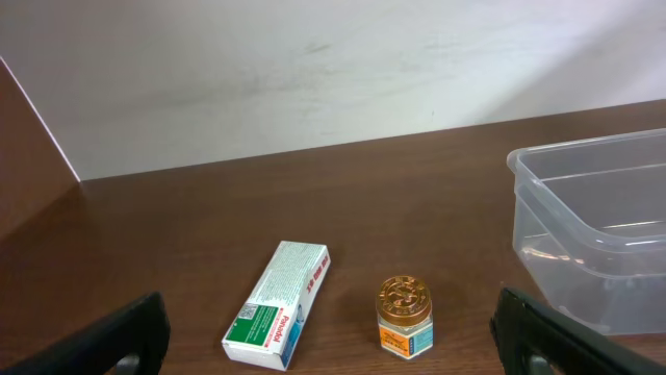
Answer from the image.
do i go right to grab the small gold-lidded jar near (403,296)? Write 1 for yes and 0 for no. 1
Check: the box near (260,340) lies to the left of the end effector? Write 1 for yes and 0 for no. 1
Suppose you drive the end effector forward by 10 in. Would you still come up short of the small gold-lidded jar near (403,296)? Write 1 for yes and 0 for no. 0
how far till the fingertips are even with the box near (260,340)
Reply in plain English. The approach-axis offset between the TCP and the box near (260,340) is 0.105 m.
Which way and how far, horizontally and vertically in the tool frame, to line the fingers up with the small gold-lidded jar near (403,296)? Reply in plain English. The alignment correction needed for the small gold-lidded jar near (403,296) in the gripper's own frame is 0.049 m to the right and 0.103 m down.
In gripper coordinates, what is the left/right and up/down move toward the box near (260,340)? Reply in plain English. The alignment correction needed for the box near (260,340) in the gripper frame is 0.055 m to the left and 0.140 m down.
